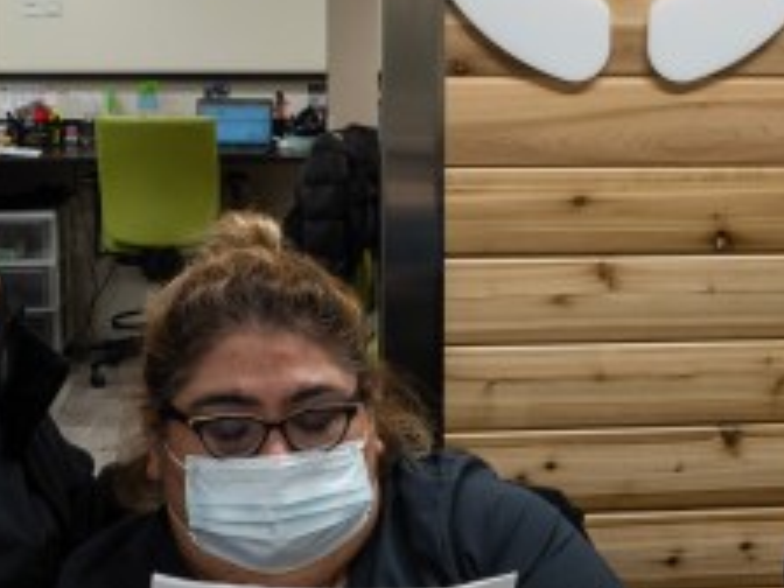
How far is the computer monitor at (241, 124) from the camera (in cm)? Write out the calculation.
Edge pixels: (198, 113), (274, 113)
True size ≈ 35.8 cm
Size in the image = 274 − 198 = 76 px
Focal length ≈ 1680 px
Depth = focal length × true size / size in the image = 1680 × 35.8 / 76 = 791.4 cm
